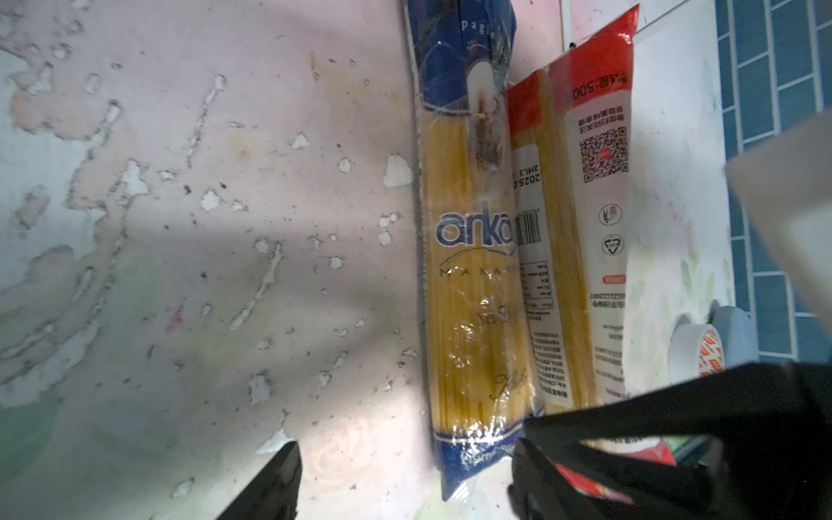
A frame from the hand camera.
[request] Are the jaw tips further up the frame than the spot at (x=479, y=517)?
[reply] Yes.
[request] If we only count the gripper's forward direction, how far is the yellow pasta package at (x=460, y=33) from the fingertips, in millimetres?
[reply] 130 mm.
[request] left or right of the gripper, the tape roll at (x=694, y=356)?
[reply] Right.
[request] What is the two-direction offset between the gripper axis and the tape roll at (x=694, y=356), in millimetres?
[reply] 322 mm right, 130 mm down.
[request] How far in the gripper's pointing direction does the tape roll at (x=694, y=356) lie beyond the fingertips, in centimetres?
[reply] 19.0 cm.
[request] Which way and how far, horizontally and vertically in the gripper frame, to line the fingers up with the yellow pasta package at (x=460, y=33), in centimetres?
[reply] 2.9 cm right, 12.7 cm up.
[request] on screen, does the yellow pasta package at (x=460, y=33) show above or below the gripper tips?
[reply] Above.
